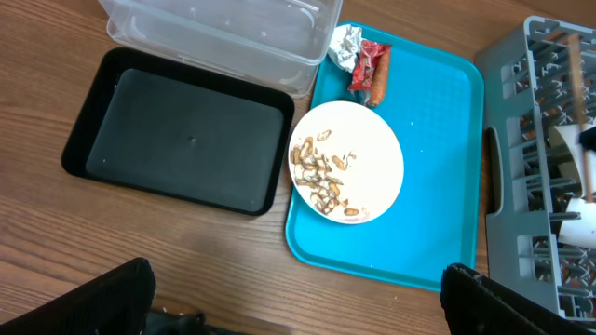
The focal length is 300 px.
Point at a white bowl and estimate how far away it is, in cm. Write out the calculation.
Location: (363, 136)
Endpoints: (302, 118), (389, 206)
Size in pixels = sqrt((389 - 302)^2 + (206 - 118)^2) = 124 px
Actual size ≈ 18.5 cm
Distance = focal length * actual size / size in pixels = 300 * 18.5 / 124 = 44.8 cm
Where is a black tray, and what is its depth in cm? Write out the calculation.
Location: (181, 130)
Endpoints: (83, 107), (283, 155)
Size in pixels = sqrt((283 - 83)^2 + (155 - 107)^2) = 206 px
Actual size ≈ 27.6 cm
Distance = focal length * actual size / size in pixels = 300 * 27.6 / 206 = 40.2 cm
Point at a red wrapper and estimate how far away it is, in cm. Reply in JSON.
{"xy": [373, 49], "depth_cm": 50.2}
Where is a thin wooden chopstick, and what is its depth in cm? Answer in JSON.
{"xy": [574, 37], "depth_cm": 52.2}
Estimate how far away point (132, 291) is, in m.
0.08
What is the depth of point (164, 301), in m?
0.39
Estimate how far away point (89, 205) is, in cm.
39.7
